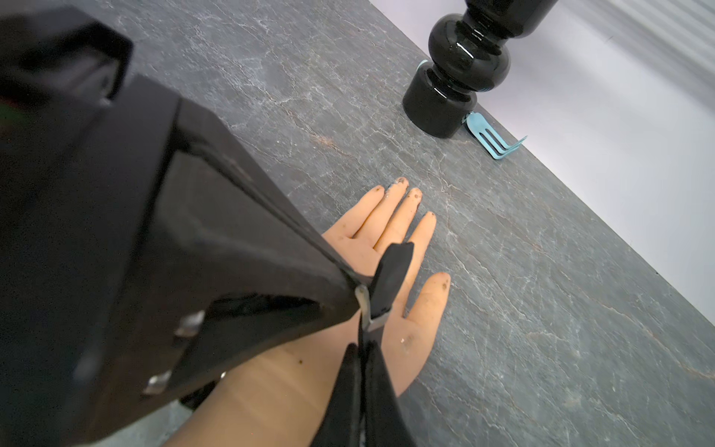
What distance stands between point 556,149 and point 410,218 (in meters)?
0.37

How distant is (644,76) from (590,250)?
0.755 ft

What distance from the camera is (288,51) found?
0.32 metres

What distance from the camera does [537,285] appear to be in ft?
0.85

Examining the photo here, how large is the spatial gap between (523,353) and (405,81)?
1.213 ft

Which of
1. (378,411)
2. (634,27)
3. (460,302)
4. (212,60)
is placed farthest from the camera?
(634,27)

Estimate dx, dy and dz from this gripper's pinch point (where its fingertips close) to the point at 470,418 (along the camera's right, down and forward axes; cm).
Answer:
(7.3, 7.4, 7.1)

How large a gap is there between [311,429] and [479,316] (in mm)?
175

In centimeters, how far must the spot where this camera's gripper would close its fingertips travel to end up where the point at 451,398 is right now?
11.5

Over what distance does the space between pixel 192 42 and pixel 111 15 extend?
0.223 ft

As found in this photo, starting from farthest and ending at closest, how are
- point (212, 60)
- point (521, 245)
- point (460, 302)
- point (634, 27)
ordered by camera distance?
point (634, 27)
point (521, 245)
point (212, 60)
point (460, 302)

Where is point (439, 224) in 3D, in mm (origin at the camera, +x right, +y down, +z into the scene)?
(81, 6, 254)

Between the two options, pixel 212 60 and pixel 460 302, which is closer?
pixel 460 302

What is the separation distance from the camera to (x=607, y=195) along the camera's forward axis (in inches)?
15.45

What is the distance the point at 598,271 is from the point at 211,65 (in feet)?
1.65

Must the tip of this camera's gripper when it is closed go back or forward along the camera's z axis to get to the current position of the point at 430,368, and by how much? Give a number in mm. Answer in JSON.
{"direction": "forward", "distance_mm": 79}

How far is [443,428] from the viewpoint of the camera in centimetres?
15.7

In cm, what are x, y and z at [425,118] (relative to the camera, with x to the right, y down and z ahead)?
(8.6, -12.2, 32.9)

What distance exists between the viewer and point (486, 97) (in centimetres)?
46.5

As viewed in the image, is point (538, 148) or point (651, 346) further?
point (538, 148)

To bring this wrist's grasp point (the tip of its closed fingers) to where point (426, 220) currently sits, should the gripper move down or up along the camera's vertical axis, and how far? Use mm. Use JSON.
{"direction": "up", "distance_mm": 49}

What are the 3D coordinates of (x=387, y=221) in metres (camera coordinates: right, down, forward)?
(0.023, 0.003, 0.200)

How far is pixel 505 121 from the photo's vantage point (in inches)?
17.94

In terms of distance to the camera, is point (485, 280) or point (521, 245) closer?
point (485, 280)

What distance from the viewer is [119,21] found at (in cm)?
24.0

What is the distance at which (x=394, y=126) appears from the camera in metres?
0.32

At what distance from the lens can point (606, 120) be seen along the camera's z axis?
14.61 inches
